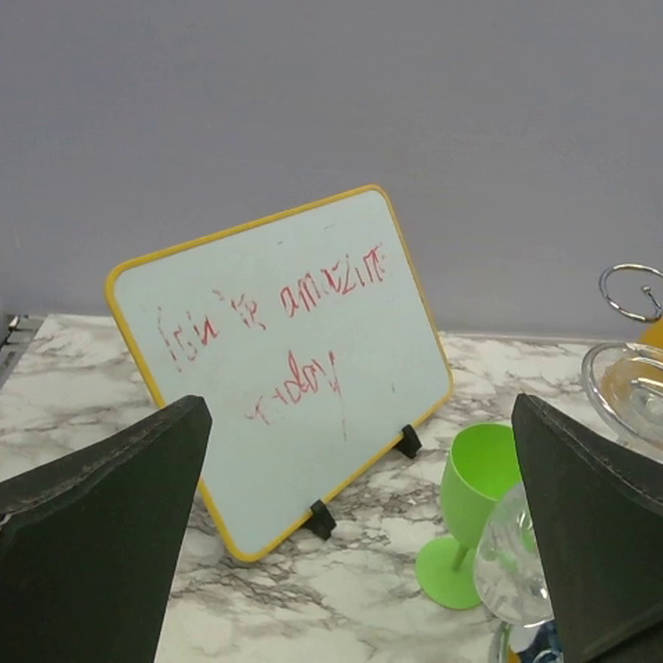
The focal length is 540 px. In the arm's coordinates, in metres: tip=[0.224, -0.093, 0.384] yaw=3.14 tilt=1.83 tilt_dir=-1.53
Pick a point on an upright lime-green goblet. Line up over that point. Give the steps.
Upright lime-green goblet: at (471, 511)
Going straight down, the gripper lands: below the picture
Offset right in the picture ~ 0.111 m
Offset up in the picture ~ 0.148 m
Picture right, in the arm's axes = (cos(yaw), sin(yaw)) = (cos(3.14), sin(3.14)) = (-1.000, 0.002)
Picture up, in the arm's axes = (-sin(yaw), cos(yaw)) = (-0.002, -1.000)
Move = offset right * picture right + offset up * picture up = 0.111 * (-1.000, 0.002) + 0.148 * (-0.002, -1.000) = (-0.111, -0.148) m
New position = tip + move = (0.224, -0.093) + (-0.111, -0.148) = (0.113, -0.241) m
Distance to move = sqrt((-0.111)**2 + (-0.148)**2) = 0.185 m
Lined up before moving (within 0.02 m)? 0.185 >= 0.02, so no
